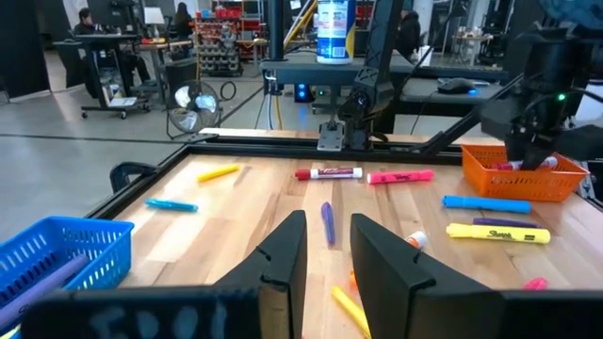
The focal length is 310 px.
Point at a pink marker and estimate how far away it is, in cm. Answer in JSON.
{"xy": [419, 175], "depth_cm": 52.3}
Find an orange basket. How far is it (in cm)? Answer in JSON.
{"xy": [547, 184], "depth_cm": 44.7}
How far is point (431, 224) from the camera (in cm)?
41.9
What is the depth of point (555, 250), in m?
0.368
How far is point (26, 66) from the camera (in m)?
3.760
